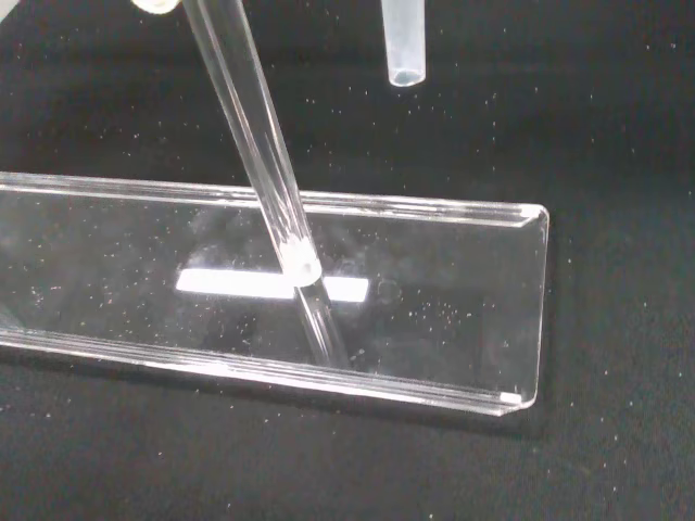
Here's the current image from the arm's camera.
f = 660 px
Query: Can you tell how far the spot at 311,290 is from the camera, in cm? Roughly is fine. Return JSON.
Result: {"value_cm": 29}
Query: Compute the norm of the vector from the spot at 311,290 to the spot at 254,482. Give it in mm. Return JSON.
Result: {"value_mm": 85}
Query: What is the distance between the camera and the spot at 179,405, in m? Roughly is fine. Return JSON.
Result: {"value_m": 0.27}
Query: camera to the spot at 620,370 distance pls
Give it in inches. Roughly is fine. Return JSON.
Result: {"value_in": 10}
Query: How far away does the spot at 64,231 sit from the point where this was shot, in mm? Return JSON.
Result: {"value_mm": 338}
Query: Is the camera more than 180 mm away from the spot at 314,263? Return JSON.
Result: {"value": true}
